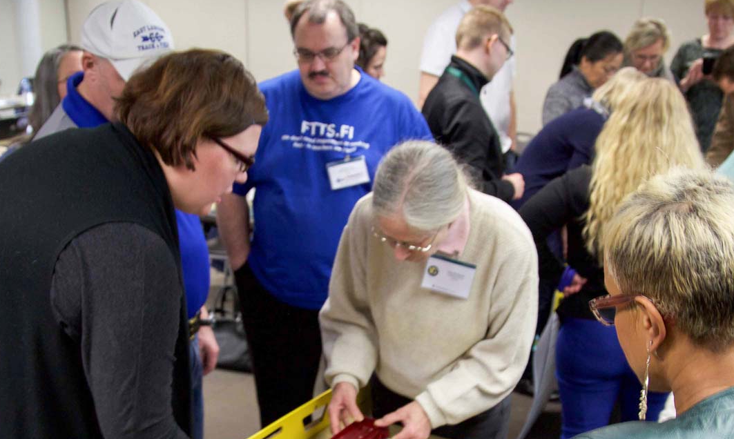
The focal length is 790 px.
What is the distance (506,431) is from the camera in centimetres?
186

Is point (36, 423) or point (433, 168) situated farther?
point (433, 168)

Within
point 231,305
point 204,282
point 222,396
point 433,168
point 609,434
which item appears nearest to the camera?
point 609,434

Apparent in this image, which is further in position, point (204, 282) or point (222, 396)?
point (222, 396)

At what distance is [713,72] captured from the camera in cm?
353

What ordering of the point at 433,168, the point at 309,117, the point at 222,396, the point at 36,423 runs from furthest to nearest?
the point at 222,396, the point at 309,117, the point at 433,168, the point at 36,423

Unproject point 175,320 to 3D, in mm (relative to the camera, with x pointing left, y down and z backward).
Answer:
(283, 150, -1146)

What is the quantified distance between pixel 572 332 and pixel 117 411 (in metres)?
1.50

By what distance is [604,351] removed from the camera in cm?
219

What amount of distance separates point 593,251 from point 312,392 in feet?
3.10

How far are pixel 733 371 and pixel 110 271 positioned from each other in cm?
81

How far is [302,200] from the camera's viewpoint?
2.23 meters

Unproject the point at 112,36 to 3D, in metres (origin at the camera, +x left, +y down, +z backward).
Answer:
(0.63, -0.45, -1.96)

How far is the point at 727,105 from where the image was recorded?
3.61 metres

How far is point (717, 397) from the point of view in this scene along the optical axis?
2.90ft

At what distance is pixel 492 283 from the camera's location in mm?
1685

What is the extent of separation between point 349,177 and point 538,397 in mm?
1258

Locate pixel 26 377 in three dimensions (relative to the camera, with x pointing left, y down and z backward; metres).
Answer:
(0.51, 0.24, -1.16)

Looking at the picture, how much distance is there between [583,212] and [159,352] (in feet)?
5.02

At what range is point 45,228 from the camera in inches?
43.6

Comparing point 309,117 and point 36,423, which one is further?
point 309,117

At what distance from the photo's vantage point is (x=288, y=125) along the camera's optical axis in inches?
89.5

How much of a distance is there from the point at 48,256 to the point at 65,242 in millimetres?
34
